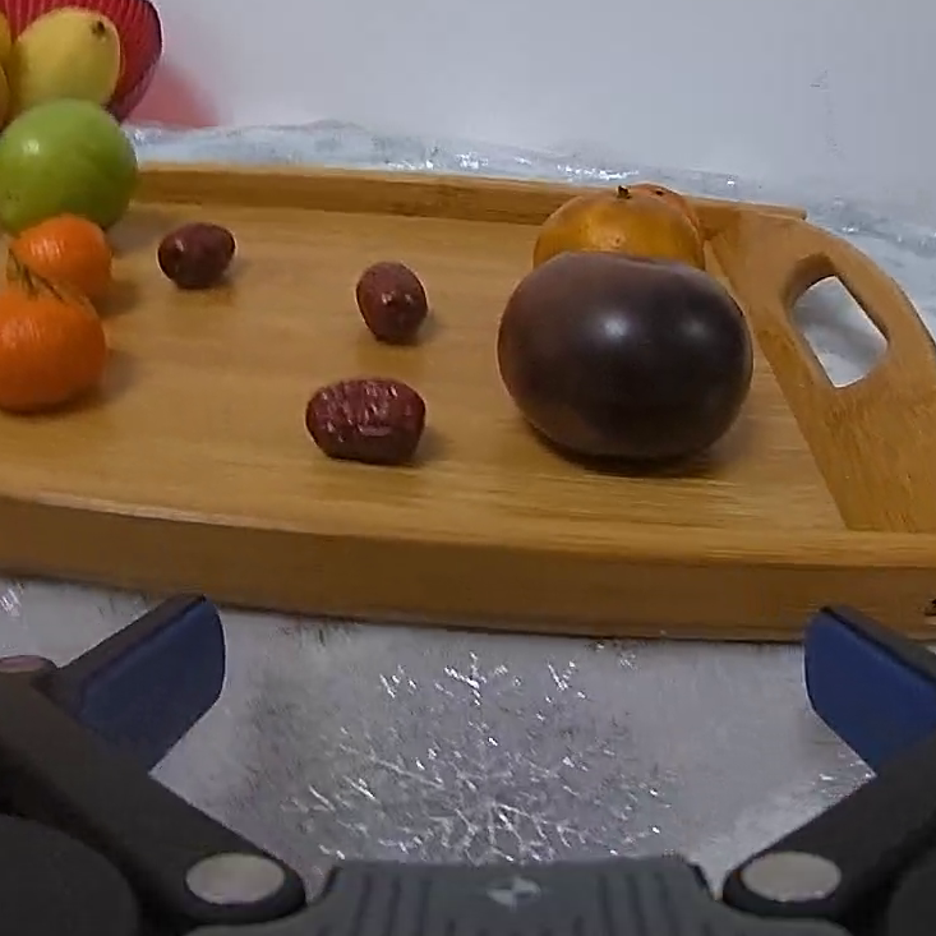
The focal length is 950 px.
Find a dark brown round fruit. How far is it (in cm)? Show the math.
Position in the image: (625, 360)
Edges: (498, 347), (751, 368)
Size in the image = √((751 - 498)² + (368 - 347)²) = 254 px
Physical size ≈ 6.2 cm
Distance from the camera = focal length × physical size / size in the image = 950 × 6.2 / 254 = 23.2 cm
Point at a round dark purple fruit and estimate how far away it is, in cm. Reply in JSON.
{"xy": [198, 256], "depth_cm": 31.2}
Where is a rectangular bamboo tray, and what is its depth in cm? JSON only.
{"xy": [673, 556], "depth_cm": 17.9}
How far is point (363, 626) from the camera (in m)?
0.190
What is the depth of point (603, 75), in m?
0.680
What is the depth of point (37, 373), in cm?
22.6
